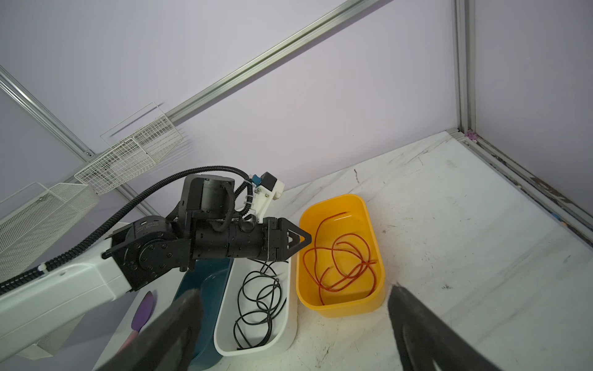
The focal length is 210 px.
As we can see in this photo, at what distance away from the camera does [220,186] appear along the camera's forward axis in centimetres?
29.0

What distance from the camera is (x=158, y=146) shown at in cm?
71.2

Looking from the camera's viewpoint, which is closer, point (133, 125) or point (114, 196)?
point (133, 125)

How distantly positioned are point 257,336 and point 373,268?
10.59 inches

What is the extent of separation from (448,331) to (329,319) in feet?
1.25

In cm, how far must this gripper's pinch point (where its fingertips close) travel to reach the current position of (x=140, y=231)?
24.5

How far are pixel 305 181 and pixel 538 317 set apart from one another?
0.60 meters

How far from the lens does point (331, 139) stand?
0.68 metres

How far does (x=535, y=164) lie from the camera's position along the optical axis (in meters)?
0.44

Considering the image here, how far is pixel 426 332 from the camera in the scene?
0.07 meters

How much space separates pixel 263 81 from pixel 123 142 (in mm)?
514

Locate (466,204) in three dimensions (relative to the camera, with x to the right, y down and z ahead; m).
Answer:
(0.355, 0.048, 0.425)

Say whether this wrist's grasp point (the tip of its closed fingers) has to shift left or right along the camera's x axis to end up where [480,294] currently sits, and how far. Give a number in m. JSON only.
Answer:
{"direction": "right", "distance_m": 0.287}

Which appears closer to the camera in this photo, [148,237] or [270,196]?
[148,237]

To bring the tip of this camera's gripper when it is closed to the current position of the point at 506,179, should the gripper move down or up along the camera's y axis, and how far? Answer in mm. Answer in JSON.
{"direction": "up", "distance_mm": 50}

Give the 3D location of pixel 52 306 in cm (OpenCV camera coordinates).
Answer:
(-24.1, 11.9, 20.9)

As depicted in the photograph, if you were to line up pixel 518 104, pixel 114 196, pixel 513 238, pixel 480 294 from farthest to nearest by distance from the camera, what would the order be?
pixel 114 196 > pixel 518 104 > pixel 513 238 > pixel 480 294

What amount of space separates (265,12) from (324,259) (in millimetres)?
568

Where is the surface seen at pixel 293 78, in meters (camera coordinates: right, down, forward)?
(0.001, -0.263, 0.581)

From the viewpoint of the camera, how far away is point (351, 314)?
36.5 cm

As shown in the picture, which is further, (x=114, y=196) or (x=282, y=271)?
(x=114, y=196)

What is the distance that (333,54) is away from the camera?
54.4 centimetres

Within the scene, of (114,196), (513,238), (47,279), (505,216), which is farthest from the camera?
(114,196)

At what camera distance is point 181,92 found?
24.27 inches

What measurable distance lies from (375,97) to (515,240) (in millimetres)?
423

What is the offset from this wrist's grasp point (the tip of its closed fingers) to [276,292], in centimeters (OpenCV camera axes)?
(-3.6, 19.2, 38.5)

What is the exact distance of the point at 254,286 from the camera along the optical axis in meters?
0.52
